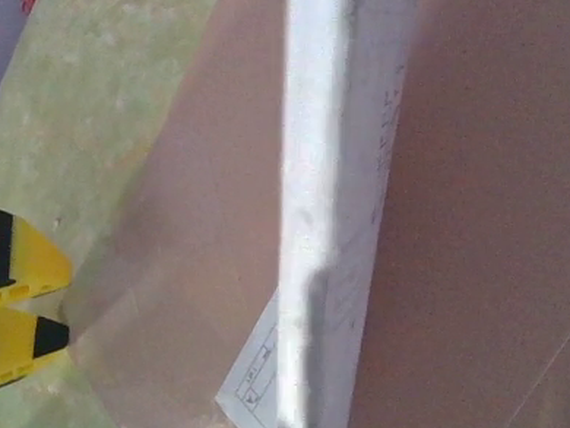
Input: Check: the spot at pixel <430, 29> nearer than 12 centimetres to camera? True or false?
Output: false
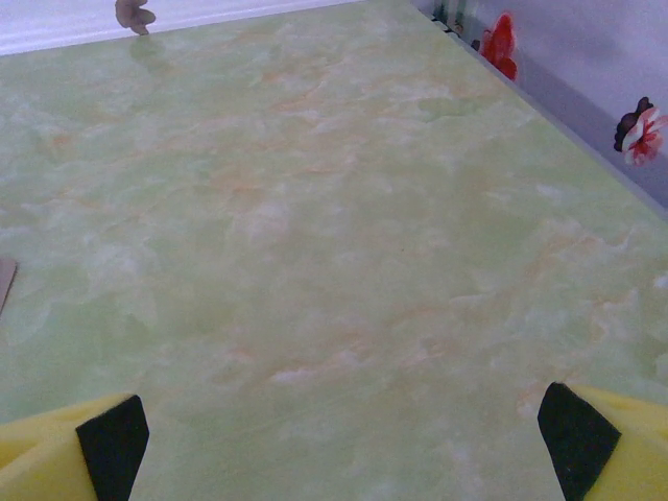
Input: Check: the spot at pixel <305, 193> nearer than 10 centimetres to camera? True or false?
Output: false
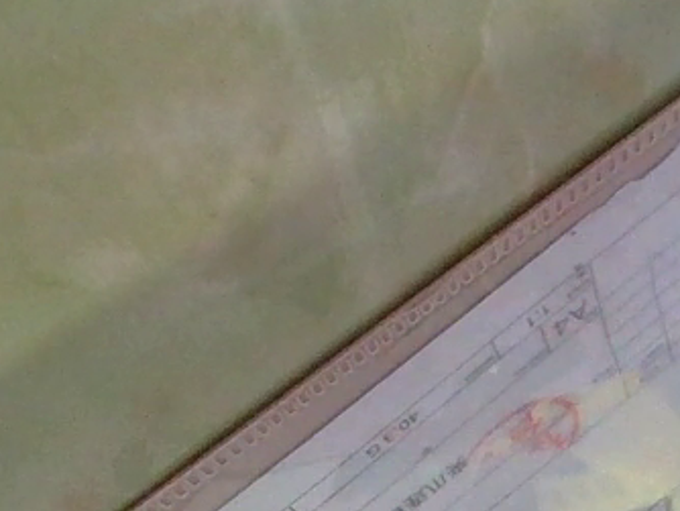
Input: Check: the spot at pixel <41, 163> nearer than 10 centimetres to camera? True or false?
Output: true
